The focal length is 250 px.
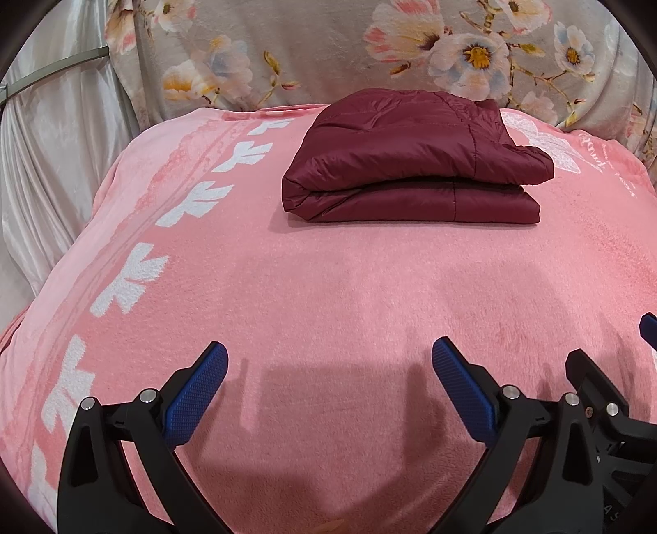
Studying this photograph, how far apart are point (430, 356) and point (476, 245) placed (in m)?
0.104

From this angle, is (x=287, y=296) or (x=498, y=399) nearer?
(x=498, y=399)

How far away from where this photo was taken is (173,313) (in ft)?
0.564

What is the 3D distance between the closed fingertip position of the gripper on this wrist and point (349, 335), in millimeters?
18

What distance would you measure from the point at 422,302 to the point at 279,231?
0.142m

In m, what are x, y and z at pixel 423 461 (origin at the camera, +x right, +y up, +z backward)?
(0.044, -0.090, -0.085)

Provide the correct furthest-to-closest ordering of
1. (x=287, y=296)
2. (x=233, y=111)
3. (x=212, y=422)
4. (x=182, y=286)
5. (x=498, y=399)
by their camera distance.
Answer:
(x=233, y=111) → (x=182, y=286) → (x=287, y=296) → (x=212, y=422) → (x=498, y=399)

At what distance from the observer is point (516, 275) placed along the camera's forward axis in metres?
0.148

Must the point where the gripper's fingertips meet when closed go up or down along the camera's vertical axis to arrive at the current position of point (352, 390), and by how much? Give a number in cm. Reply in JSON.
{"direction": "down", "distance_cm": 2.8}

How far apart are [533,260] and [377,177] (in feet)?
0.479

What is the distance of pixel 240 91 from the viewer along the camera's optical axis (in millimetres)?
497

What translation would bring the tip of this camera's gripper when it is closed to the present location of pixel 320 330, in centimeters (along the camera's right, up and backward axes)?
(-0.5, -0.3, -1.7)

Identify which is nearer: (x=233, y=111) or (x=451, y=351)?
(x=451, y=351)

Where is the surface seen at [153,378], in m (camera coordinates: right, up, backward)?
(-0.121, -0.077, -0.131)

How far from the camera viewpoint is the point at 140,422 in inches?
1.89

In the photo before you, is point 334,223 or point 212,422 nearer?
point 212,422

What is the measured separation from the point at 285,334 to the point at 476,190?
0.187 metres

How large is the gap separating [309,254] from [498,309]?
14.4cm

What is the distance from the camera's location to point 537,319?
121 millimetres

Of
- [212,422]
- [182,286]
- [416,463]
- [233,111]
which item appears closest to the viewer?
[416,463]

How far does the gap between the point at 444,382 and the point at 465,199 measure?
15.3 cm

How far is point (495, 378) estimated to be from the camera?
4.10 inches

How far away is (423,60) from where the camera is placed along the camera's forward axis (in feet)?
1.252

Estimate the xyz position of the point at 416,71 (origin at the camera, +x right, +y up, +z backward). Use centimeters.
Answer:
(19.5, 43.4, -41.2)

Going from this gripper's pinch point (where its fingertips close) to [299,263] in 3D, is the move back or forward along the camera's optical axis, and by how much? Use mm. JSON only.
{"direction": "forward", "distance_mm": 61}

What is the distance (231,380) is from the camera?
13.0 centimetres

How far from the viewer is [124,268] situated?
0.740 ft
